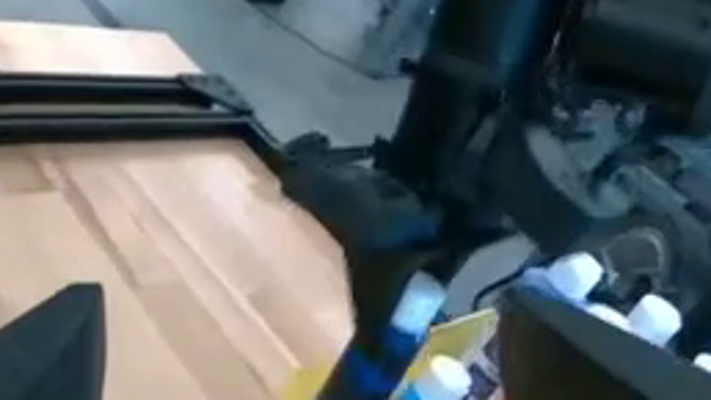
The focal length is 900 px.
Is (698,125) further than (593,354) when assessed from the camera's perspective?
Yes

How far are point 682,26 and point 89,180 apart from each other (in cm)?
46.0

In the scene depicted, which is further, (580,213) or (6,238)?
(6,238)

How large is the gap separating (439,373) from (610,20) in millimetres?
231

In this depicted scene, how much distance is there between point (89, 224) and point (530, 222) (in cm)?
35.2

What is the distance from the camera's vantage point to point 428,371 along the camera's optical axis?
538 mm

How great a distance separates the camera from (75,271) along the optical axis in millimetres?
598

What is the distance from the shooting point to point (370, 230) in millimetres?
385

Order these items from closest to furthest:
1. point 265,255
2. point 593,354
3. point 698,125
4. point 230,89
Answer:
point 593,354 < point 698,125 < point 265,255 < point 230,89

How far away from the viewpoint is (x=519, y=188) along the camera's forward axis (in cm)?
42.8

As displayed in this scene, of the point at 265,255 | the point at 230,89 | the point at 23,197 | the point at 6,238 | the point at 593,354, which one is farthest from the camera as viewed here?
the point at 230,89

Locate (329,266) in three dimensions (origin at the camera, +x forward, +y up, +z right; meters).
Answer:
(0.766, -0.055, -0.025)

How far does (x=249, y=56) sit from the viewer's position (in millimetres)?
3305

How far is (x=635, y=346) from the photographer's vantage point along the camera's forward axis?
0.093 meters

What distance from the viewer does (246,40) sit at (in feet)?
11.235

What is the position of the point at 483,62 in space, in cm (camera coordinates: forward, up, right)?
(42.0, 6.3, 5.7)

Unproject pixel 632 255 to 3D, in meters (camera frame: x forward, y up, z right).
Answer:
(2.176, -0.124, 0.626)

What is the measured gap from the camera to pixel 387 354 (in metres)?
0.468

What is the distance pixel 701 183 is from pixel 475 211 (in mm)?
3073

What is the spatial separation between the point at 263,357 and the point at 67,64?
0.360 metres

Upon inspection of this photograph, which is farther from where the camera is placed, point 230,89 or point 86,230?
point 230,89

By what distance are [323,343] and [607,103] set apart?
0.317m

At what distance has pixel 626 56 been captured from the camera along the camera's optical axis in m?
0.401
